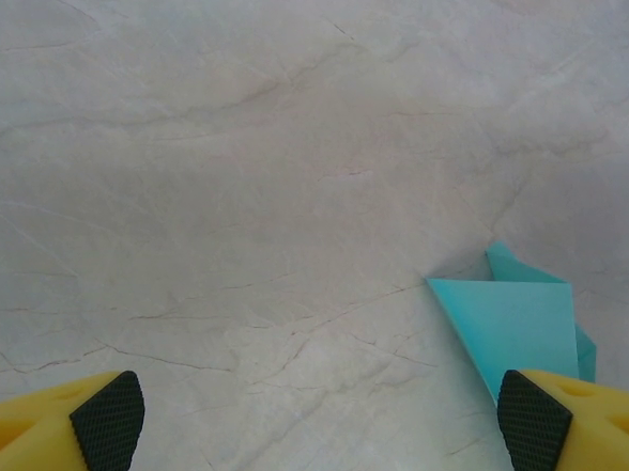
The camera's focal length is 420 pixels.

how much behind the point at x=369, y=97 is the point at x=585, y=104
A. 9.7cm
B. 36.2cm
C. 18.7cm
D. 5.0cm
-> A
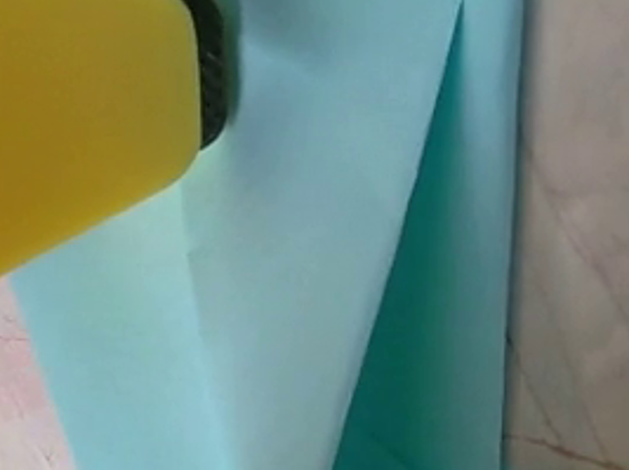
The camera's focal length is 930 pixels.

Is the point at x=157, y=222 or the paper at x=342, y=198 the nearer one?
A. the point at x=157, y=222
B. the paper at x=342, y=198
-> B
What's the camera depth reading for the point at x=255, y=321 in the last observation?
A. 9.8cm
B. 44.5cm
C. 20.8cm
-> A
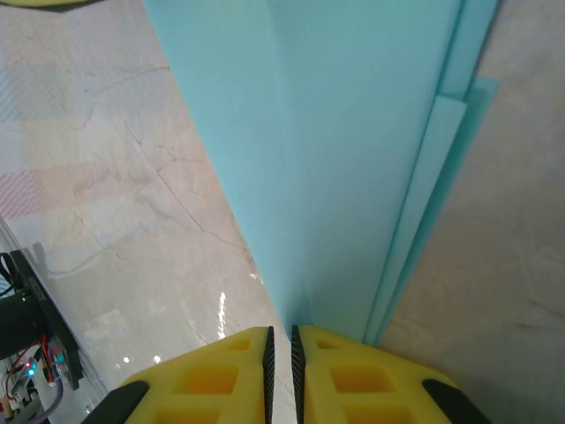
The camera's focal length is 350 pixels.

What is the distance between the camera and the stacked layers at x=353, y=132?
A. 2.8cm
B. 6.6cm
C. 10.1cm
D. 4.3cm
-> B
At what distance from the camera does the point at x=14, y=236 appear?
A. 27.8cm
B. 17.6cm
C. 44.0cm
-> C
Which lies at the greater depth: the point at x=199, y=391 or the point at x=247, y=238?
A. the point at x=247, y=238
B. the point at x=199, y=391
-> A
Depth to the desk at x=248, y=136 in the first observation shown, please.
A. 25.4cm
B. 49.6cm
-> A
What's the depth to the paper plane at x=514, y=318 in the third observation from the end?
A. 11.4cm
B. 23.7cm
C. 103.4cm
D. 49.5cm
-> B
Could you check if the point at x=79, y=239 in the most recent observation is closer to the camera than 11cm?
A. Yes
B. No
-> B
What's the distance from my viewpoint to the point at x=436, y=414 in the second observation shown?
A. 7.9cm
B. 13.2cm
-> A
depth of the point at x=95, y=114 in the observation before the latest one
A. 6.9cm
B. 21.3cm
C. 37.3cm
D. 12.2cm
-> A
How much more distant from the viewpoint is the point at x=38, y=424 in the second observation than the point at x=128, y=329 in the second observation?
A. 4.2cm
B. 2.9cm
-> A
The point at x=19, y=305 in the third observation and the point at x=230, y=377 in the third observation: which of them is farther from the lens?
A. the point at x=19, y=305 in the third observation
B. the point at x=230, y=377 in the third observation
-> A
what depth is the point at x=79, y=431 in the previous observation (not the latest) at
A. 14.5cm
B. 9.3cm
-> A
